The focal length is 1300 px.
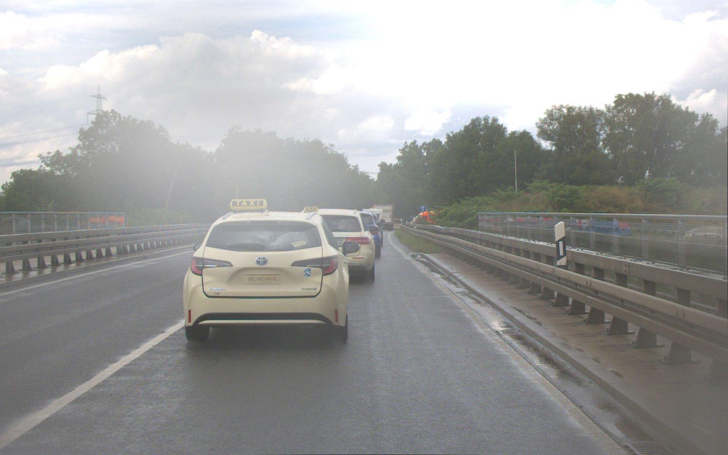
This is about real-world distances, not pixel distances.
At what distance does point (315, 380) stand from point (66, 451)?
368cm

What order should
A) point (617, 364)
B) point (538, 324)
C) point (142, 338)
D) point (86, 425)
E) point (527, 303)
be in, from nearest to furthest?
point (86, 425) → point (617, 364) → point (142, 338) → point (538, 324) → point (527, 303)

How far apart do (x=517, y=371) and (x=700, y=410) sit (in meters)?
2.92

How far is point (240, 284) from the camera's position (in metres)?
13.1

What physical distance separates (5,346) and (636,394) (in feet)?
23.1

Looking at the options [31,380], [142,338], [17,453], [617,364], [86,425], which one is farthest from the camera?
[142,338]

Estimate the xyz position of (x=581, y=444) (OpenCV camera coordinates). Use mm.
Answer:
(1426, 1431, 8446)

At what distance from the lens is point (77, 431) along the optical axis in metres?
8.76

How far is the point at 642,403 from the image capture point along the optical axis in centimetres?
960

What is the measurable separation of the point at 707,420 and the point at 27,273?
20845 mm

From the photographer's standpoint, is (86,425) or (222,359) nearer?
(86,425)

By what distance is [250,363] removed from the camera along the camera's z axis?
12.7 meters

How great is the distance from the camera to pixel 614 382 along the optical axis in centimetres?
1060

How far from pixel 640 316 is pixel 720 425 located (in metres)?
3.45

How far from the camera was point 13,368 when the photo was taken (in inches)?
482

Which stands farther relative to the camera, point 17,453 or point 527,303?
point 527,303

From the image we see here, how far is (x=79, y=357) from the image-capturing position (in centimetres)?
1302

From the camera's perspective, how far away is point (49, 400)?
398 inches

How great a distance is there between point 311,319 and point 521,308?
247 inches

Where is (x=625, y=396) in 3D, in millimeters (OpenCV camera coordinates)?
(2059, 1340, 10132)

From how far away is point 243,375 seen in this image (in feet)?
37.9

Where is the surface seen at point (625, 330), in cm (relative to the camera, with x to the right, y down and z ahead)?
(282, 114, 1392)

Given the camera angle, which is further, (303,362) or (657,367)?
(303,362)
